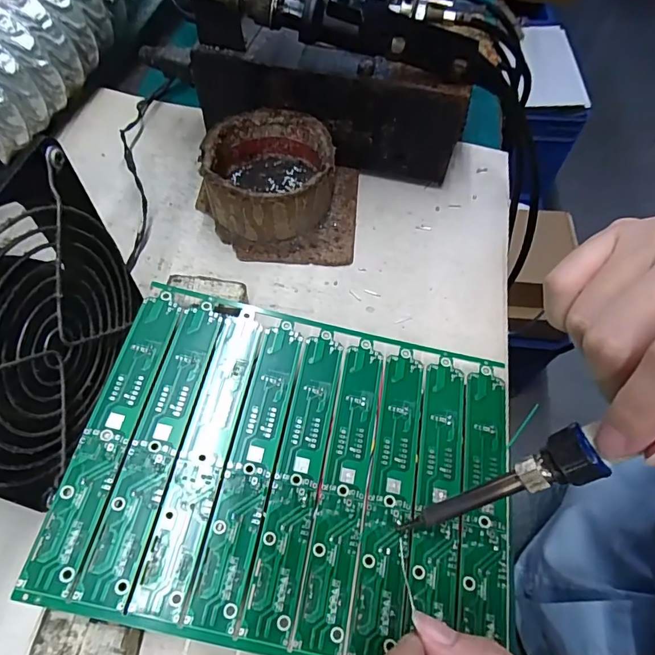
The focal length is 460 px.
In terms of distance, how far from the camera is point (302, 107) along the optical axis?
0.305 meters

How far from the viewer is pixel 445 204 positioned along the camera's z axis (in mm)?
326

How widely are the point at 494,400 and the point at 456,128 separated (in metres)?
0.171

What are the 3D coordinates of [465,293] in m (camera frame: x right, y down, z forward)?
(0.085, -0.021, 0.287)

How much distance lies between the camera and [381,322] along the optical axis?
0.896 feet

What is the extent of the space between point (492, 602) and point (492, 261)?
19.8 cm

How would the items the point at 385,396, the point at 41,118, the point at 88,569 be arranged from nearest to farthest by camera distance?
1. the point at 88,569
2. the point at 385,396
3. the point at 41,118

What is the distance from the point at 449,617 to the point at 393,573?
0.027 metres

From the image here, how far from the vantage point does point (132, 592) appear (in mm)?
171

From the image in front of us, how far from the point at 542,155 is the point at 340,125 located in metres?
0.933

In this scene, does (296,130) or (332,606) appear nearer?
(332,606)

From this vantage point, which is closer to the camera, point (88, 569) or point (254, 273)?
point (88, 569)

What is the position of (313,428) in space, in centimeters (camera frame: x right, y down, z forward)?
(-0.7, 4.8, 21.5)

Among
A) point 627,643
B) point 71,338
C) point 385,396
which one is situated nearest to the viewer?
point 71,338

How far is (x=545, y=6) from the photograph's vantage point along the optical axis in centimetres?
124.4

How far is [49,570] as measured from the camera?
0.553ft

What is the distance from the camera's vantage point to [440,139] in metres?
0.300

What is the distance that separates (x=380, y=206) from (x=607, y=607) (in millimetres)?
294

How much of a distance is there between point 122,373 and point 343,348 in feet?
0.360

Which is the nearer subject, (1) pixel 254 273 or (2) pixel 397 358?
(2) pixel 397 358

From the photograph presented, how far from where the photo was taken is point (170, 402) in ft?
0.686

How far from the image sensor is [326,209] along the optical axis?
304 millimetres

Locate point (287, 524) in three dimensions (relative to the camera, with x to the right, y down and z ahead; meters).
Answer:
(-0.017, 0.085, 0.192)
